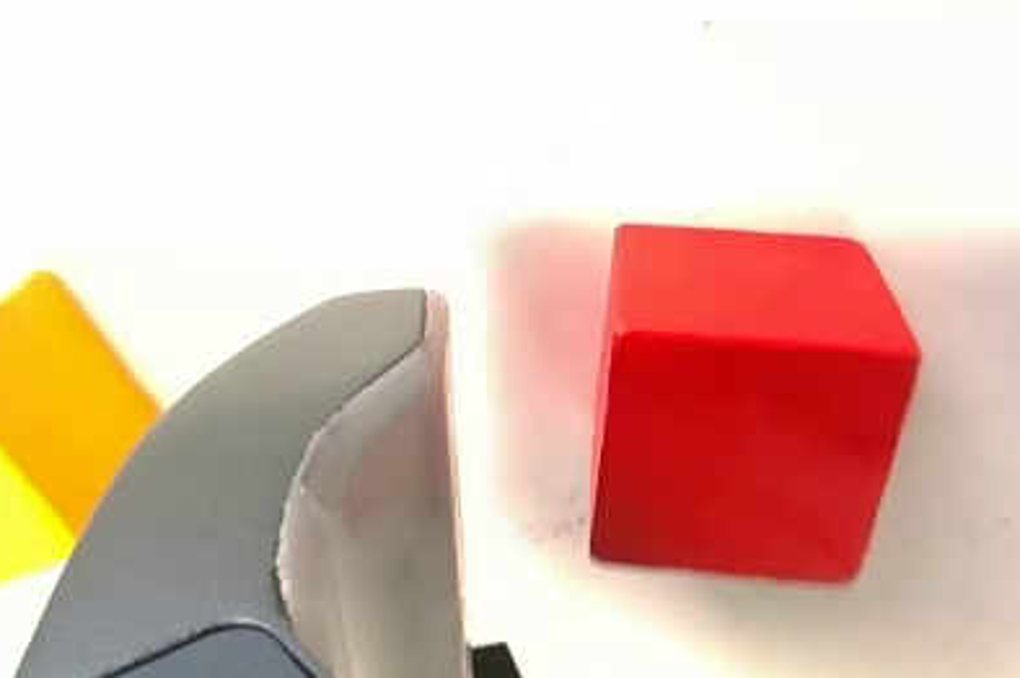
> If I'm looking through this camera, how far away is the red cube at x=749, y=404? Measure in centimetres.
13.8 cm.
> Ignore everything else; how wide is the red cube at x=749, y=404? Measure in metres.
0.041 m.
